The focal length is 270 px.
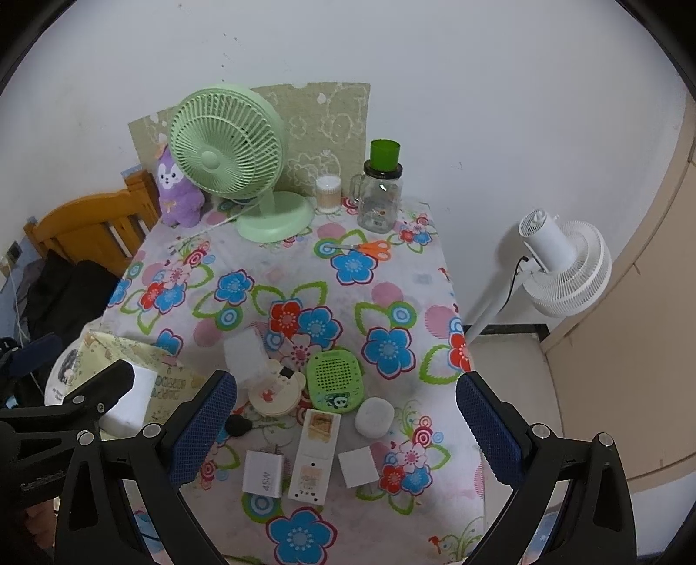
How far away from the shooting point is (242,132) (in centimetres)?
29.3

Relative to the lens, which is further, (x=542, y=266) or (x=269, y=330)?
(x=542, y=266)

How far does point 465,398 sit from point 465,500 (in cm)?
28.8

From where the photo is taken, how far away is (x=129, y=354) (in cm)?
28.8

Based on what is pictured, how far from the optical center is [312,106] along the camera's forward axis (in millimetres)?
447

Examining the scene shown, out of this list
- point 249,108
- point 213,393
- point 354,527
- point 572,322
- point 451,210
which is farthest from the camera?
point 572,322

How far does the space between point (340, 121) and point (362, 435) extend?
1.876ft

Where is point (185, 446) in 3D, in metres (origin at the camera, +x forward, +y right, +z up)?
(0.065, -0.052, -0.048)

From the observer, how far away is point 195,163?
0.334 m

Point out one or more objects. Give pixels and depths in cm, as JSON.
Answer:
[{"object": "charger", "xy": [263, 474], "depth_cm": 25.3}]

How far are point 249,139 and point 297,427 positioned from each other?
39.2cm

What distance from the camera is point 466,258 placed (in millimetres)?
790

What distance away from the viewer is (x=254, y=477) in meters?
0.250

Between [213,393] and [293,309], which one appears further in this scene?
[293,309]

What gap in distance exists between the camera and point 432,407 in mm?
332

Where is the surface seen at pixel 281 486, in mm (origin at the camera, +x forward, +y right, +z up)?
(251, -76, -223)

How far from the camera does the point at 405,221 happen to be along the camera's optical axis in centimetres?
56.7

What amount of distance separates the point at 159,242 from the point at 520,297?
50.33 inches
